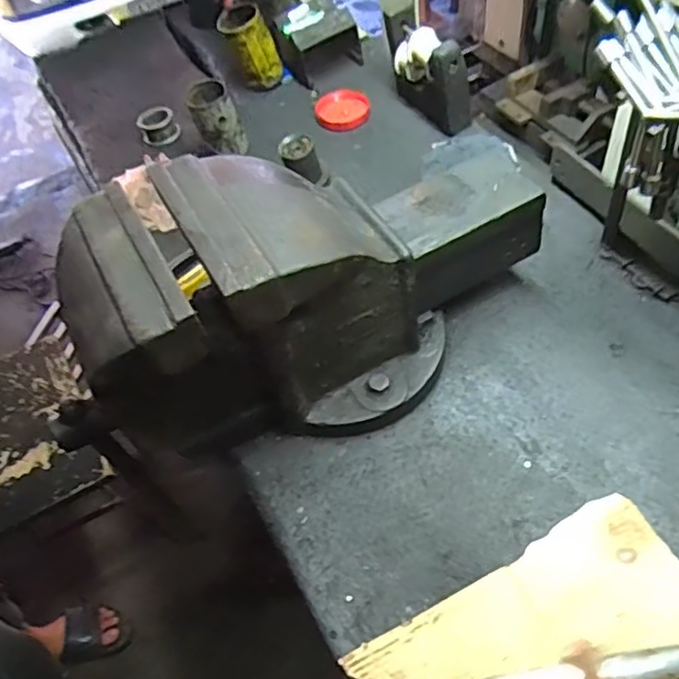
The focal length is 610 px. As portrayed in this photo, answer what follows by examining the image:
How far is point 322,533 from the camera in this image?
639mm

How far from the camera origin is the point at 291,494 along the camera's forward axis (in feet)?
2.190

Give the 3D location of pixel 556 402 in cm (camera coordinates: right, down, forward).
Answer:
(25.4, 7.3, 69.1)

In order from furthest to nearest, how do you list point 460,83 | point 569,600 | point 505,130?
point 505,130 → point 460,83 → point 569,600

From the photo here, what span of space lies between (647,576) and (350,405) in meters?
0.355

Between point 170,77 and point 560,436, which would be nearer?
point 560,436

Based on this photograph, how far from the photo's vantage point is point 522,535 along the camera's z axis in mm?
600

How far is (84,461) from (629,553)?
96.0 cm

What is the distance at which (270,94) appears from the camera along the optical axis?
112.9 centimetres

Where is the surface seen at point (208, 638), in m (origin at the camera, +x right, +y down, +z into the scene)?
(-0.302, 0.692, 1.390)

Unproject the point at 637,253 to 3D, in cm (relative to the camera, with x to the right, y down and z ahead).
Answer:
(38.6, -11.1, 77.2)

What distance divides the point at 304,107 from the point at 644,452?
80.6cm

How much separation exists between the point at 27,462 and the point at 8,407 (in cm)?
15.0

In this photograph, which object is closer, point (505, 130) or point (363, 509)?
point (363, 509)

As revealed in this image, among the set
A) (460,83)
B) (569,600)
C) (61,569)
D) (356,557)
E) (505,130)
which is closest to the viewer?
(569,600)

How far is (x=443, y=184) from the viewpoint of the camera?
2.344 feet

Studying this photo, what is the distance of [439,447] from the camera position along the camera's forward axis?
677 mm

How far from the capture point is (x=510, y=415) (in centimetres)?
68.9

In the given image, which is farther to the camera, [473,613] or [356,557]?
[356,557]

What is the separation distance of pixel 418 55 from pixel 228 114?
0.306 m

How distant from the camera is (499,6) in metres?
1.400

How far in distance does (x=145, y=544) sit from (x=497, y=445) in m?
1.097

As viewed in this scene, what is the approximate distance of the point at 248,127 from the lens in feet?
3.528
